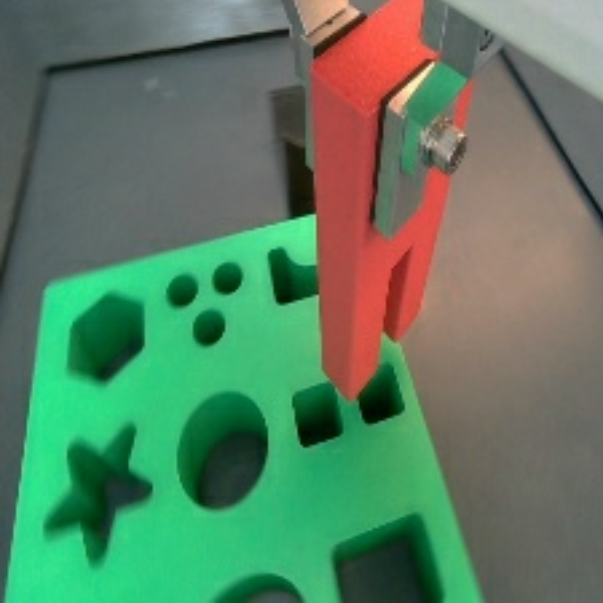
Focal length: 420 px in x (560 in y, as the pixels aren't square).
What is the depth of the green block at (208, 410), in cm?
25.4
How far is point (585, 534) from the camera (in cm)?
27.0
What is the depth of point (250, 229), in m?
0.38
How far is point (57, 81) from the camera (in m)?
0.47
